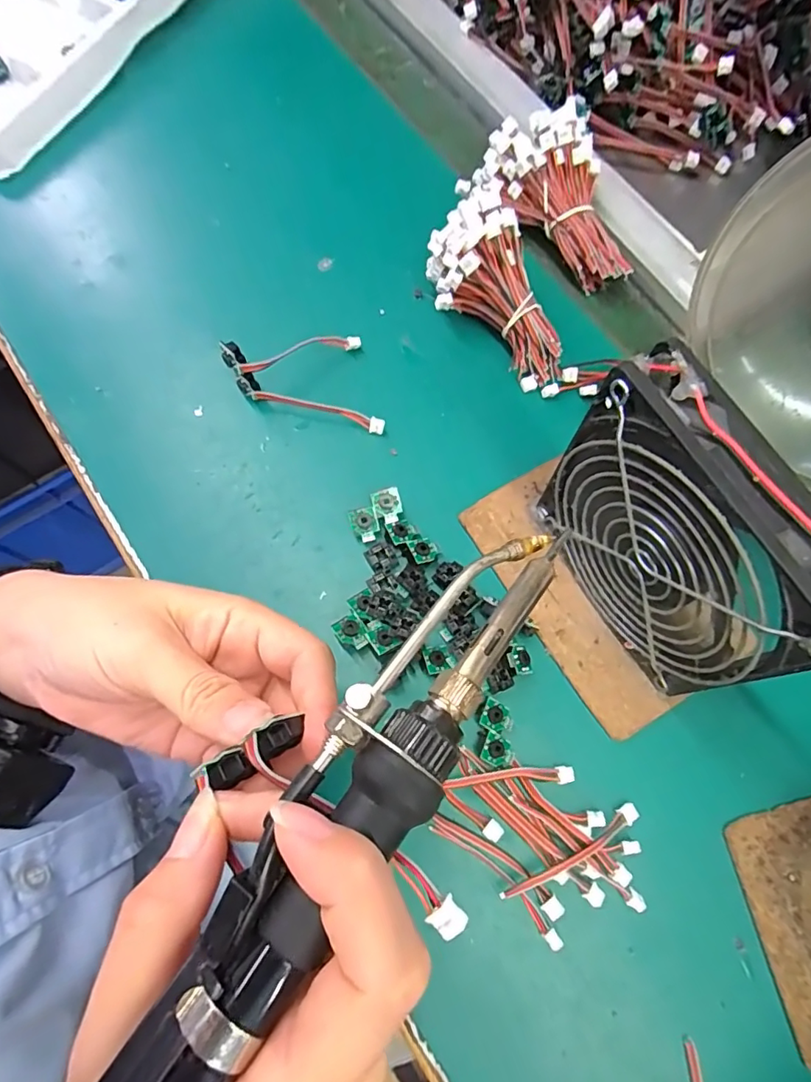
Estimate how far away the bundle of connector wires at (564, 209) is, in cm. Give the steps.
Edges: (532, 114), (590, 294)
Physical size: about 11.5 cm
Size in the image = sqrt((590 - 532)^2 + (294 - 114)^2) = 189 px
Focal length: about 530 px
Depth = focal length * physical size / size in the image = 530 * 11.5 / 189 = 32.2 cm
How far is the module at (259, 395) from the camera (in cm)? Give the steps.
Edges: (220, 344), (383, 434)
Physical size: about 10.5 cm
Size in the image = sqrt((383 - 220)^2 + (434 - 344)^2) = 186 px
Depth = focal length * physical size / size in the image = 530 * 10.5 / 186 = 29.9 cm
